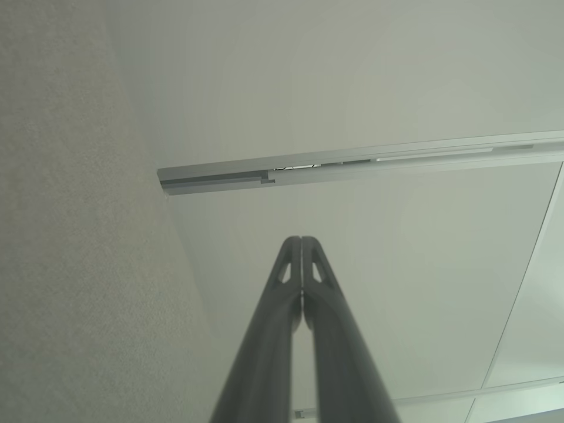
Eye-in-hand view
Between the point at (214,144) and the point at (40,184), which is further from where the shot was taken?
Answer: the point at (214,144)
What's the depth to the point at (302,42)?
Answer: 56.0 centimetres
The point at (163,135) — depth?
Answer: 63.8 centimetres
Which one is less deep in the scene, the point at (399,342) or the point at (422,19)?
Answer: the point at (422,19)
How far from the camera would you say the point at (395,225) is?
Answer: 74.7 centimetres
Give me the direct distance from the point at (163,135) to the point at (40,184).
Answer: 47.7 centimetres
